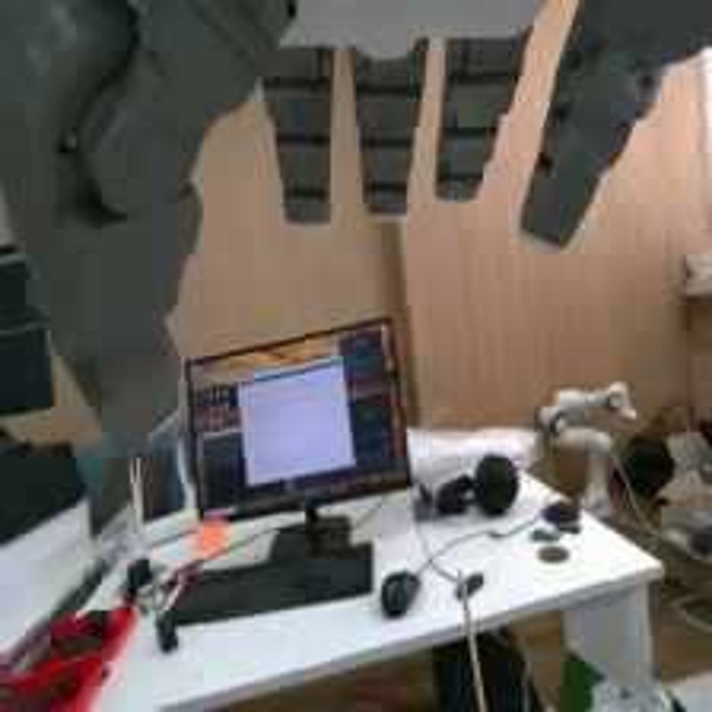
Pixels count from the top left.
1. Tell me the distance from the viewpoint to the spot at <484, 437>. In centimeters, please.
about 119.9 centimeters
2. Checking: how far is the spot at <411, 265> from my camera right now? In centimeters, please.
about 255.3 centimeters
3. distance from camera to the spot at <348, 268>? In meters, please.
about 2.718 meters
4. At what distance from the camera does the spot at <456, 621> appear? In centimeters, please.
about 73.3 centimeters
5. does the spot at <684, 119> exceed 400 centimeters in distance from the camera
nope
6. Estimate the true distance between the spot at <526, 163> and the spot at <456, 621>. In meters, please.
about 2.425 meters
